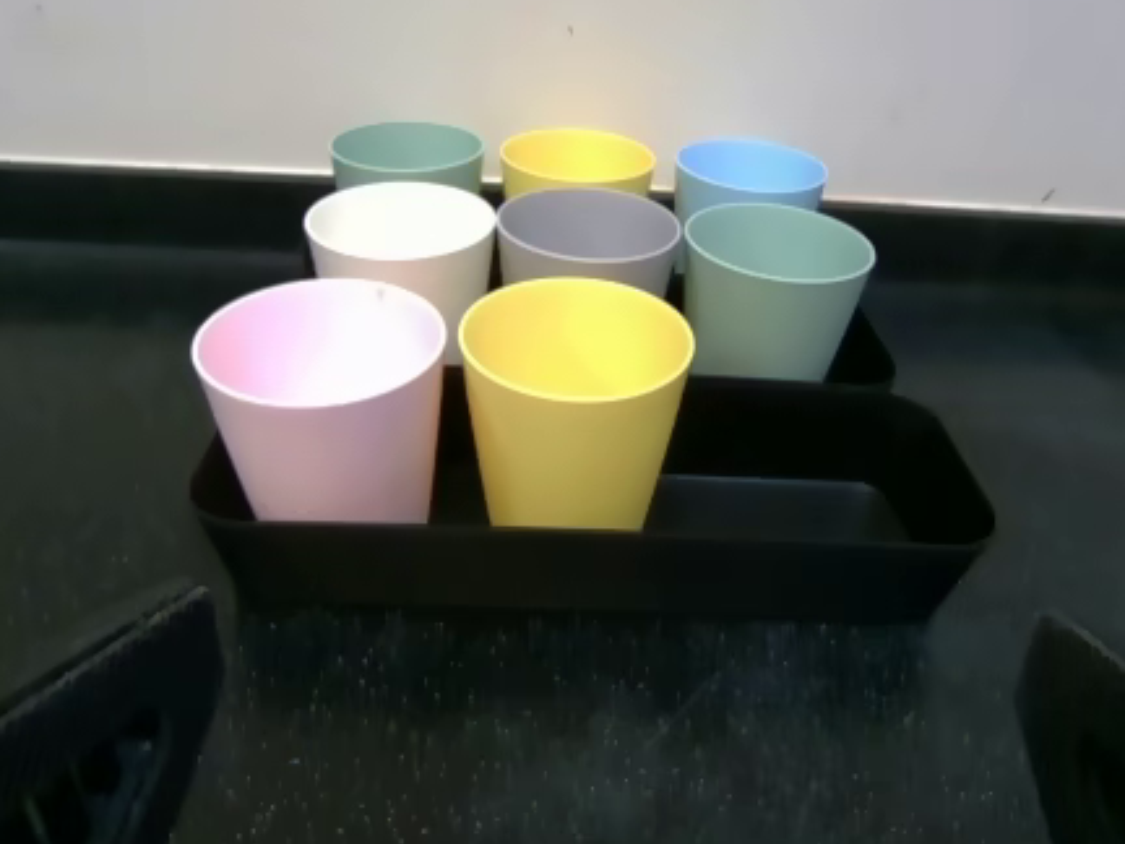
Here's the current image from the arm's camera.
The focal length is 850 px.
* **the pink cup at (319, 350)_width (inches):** 2.7
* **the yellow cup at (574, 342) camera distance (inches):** 12.6
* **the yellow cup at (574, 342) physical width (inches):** 2.6
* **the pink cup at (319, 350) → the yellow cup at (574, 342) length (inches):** 3.6
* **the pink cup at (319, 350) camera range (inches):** 11.6
